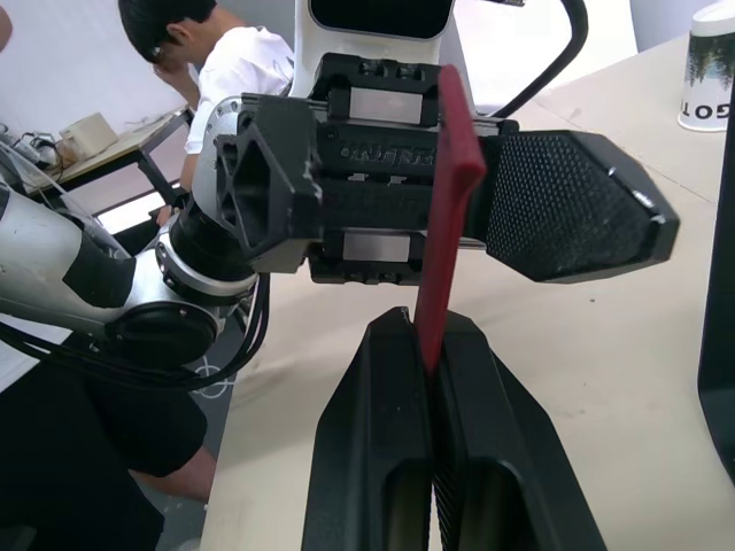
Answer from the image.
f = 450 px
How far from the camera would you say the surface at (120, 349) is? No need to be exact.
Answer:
289 millimetres, roughly.
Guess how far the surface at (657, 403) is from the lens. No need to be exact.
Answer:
Roughly 223 millimetres.
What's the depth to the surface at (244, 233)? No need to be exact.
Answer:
I'd say 95 millimetres.
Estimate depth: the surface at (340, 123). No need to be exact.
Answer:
Approximately 116 millimetres.
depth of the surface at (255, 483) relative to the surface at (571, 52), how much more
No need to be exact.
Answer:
Roughly 125 millimetres.
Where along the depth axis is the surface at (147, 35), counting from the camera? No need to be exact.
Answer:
Somewhere near 976 millimetres.
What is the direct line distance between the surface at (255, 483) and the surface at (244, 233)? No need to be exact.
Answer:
My estimate is 231 millimetres.
